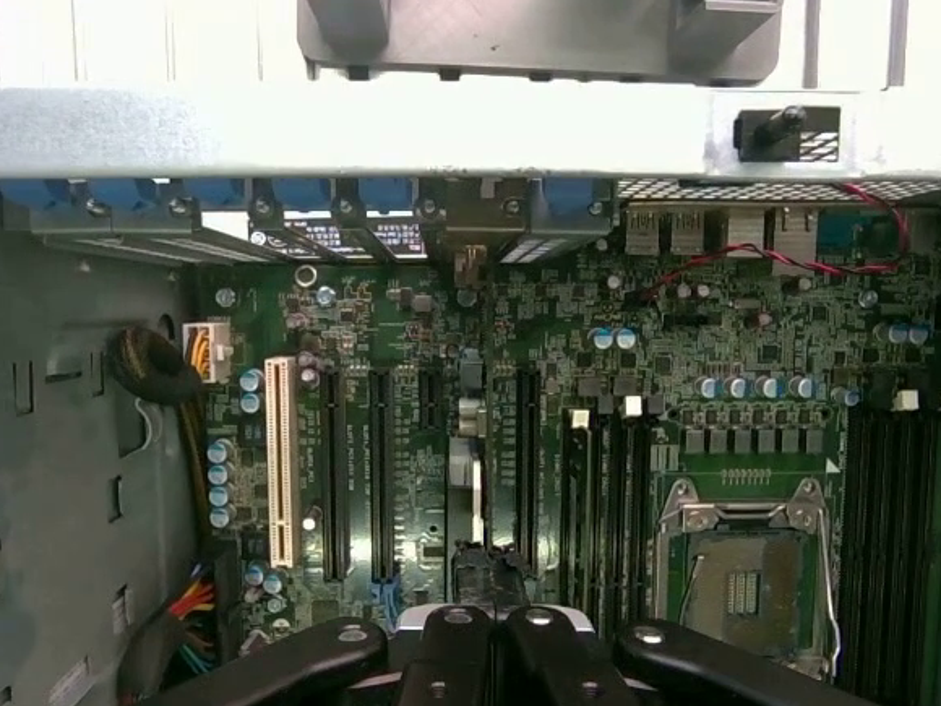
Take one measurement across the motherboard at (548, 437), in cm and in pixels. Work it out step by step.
Real span ≈ 27.8 cm
Edges: (206, 426), (853, 448)
Span in pixels = √((853 - 206)² + (448 - 426)²) = 647 px
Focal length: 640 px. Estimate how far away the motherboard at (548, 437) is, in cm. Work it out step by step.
Distance = focal length × real span / span in pixels = 640 × 27.8 / 647 = 27.5 cm
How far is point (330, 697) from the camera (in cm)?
9.3
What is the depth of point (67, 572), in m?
0.18
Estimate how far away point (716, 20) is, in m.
0.25
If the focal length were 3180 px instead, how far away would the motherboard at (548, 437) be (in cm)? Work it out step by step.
Distance = focal length × real span / span in pixels = 3180 × 27.8 / 647 = 136.6 cm
